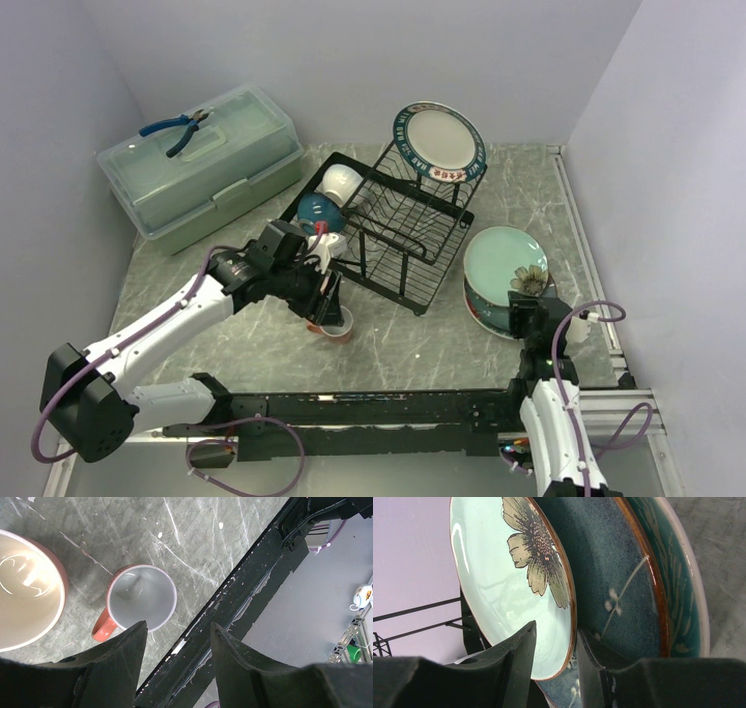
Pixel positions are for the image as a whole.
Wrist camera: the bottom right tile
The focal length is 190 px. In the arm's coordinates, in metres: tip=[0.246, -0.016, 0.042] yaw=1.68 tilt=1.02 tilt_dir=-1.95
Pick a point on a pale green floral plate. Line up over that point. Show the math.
Pale green floral plate: at (504, 585)
Where the gripper would land: (558, 624)
Error right in the picture: about -0.076 m
Error up in the picture: about 0.011 m
Picture right, in the arm's axes = (cos(yaw), sin(yaw)) = (cos(1.68), sin(1.68)) = (-0.109, 0.994)
Picture up, in the arm's axes = (-sin(yaw), cos(yaw)) = (-0.994, -0.109)
Move = error right * picture right + error up * picture up = -0.076 * (-0.109, 0.994) + 0.011 * (-0.994, -0.109) = (-0.003, -0.077) m
Goal = tip + move = (0.246, -0.016) + (-0.003, -0.077) = (0.243, -0.093) m
Length of the move = sqrt((-0.003)^2 + (-0.077)^2) = 0.077 m
Lined up to begin with (within 0.02 m)? 0.077 >= 0.02, so no
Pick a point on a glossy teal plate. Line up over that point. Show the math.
Glossy teal plate: at (619, 571)
Where the gripper would land: (558, 624)
Error right in the picture: about 0.045 m
Error up in the picture: about 0.053 m
Picture right, in the arm's axes = (cos(yaw), sin(yaw)) = (cos(1.68), sin(1.68)) = (-0.109, 0.994)
Picture up, in the arm's axes = (-sin(yaw), cos(yaw)) = (-0.994, -0.109)
Move = error right * picture right + error up * picture up = 0.045 * (-0.109, 0.994) + 0.053 * (-0.994, -0.109) = (-0.058, 0.039) m
Goal = tip + move = (0.246, -0.016) + (-0.058, 0.039) = (0.188, 0.023) m
Length of the move = sqrt((-0.058)^2 + 0.039^2) = 0.070 m
Lined up to begin with (within 0.02 m)? 0.070 >= 0.02, so no
